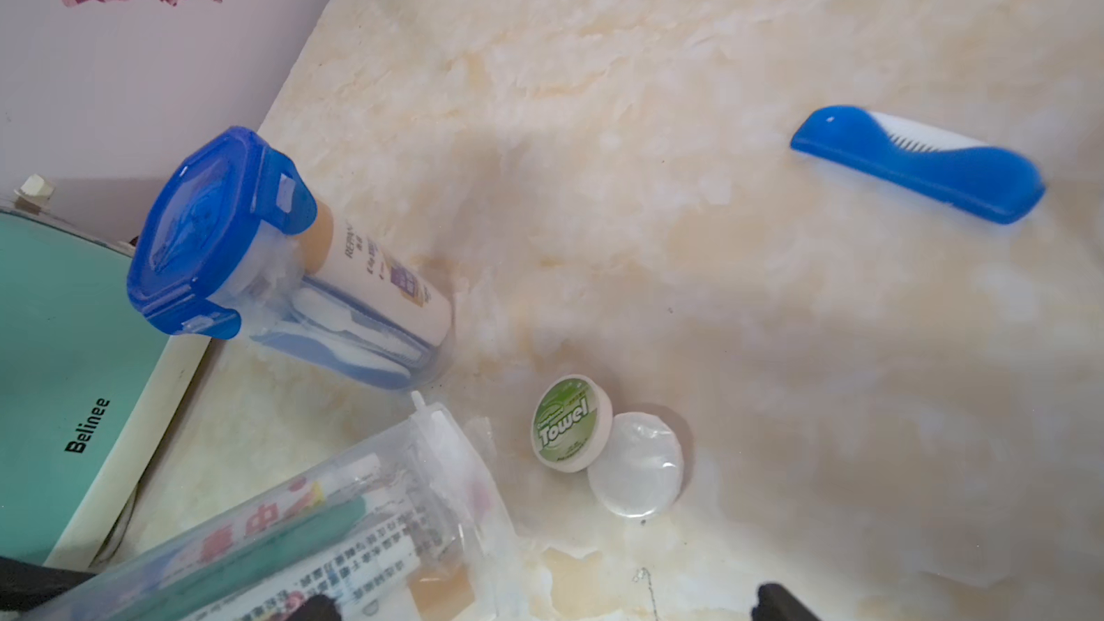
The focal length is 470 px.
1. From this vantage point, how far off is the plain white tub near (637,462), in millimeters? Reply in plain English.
From where the picture was taken, the plain white tub near (637,462) is about 221mm away.
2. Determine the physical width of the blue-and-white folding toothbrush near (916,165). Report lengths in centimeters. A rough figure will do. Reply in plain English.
To grasp the blue-and-white folding toothbrush near (916,165), the gripper must open about 3cm.
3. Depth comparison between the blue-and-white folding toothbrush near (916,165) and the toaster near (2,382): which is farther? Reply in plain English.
For the blue-and-white folding toothbrush near (916,165) versus the toaster near (2,382), the deeper object is the toaster.
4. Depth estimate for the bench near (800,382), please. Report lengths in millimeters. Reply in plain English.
The range from the camera to the bench near (800,382) is 208mm.
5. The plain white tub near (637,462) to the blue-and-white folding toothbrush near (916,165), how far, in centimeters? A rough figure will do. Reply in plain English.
The distance of the plain white tub near (637,462) from the blue-and-white folding toothbrush near (916,165) is about 18cm.
